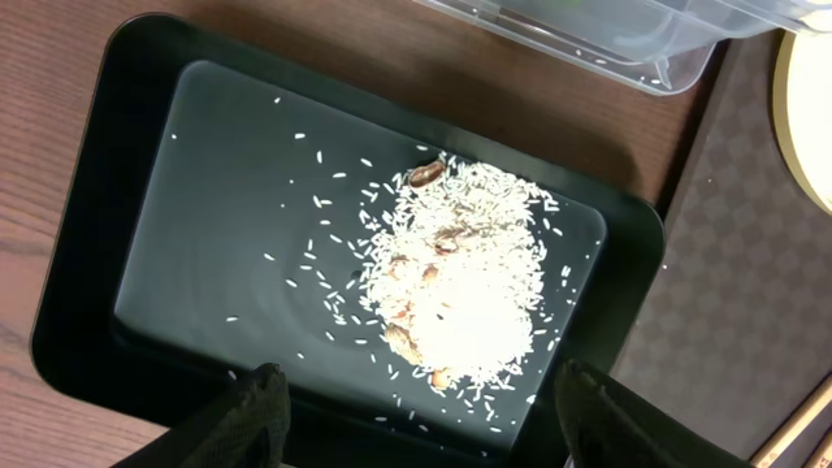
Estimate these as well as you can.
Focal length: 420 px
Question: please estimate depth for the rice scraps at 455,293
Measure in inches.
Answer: I'd say 9.2 in.

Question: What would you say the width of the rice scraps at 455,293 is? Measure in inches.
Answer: Somewhere near 3.9 in.

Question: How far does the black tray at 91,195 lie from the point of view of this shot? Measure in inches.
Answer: The camera is 7.8 in from the black tray at 91,195.

